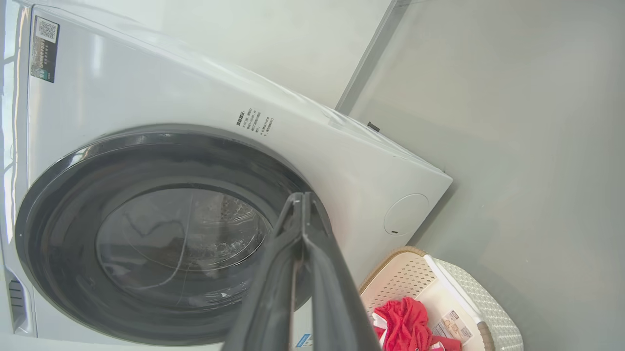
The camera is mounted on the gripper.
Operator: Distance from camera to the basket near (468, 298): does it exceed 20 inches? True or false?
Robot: False
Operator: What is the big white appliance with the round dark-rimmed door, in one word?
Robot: Washer
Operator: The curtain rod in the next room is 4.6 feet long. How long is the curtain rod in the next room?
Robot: 4.6 feet
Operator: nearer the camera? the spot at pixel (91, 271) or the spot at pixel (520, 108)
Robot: spot at pixel (91, 271)
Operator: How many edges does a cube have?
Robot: Twelve edges
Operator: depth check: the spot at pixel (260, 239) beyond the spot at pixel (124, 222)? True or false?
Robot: True
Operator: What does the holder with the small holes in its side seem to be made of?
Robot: It seems to be made of plastic.
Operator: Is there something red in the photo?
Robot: Yes, there is.
